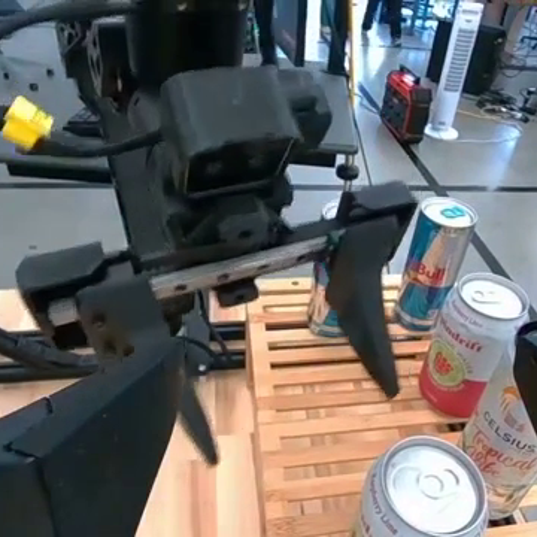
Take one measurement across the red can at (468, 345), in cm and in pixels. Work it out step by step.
Physical span ≈ 12.7 cm
Endpoints: (438, 410), (501, 277)
Apparent span = √((501 − 438)² + (410 − 277)²) = 147 px
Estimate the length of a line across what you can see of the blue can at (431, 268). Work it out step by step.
Physical span ≈ 14.0 cm
Endpoints: (414, 330), (452, 198)
Apparent span = √((452 − 414)² + (330 − 198)²) = 137 px
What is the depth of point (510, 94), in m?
4.393
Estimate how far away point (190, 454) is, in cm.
55.8
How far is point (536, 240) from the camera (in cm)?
258.4
